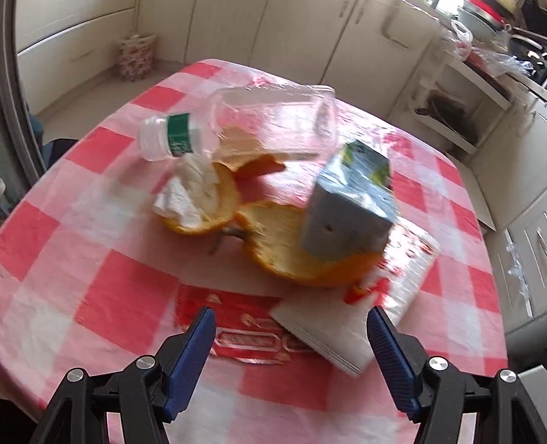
Q1. Work out how far pixel column 455, row 141 is from the camera's viewpoint. Measure in meters.
A1. roughly 0.893 m

Q2. Is pixel column 405, row 230 nearer than 0.5 m to the camera or not?
A2. yes

Q3. Which has more distance from the camera: pixel column 370, row 315 or pixel column 70, row 154?
A3. pixel column 70, row 154

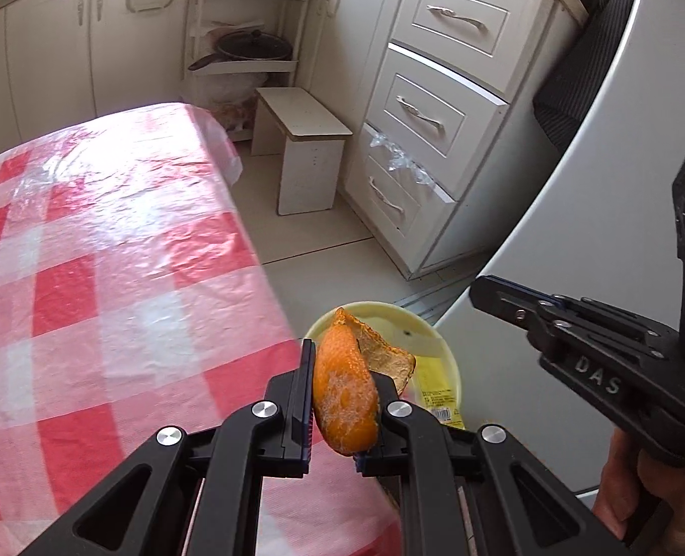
Q4. Work out how far pixel column 529, row 293 is from the camera's viewpoint. Measure in meters.
A4. roughly 0.137 m

Q5. Is pixel column 293, row 206 nearer than 2 m to the camera or not?
A5. yes

Q6. Which has more distance from the camera: pixel column 382, row 398 or pixel column 129, row 186?
A6. pixel column 129, row 186

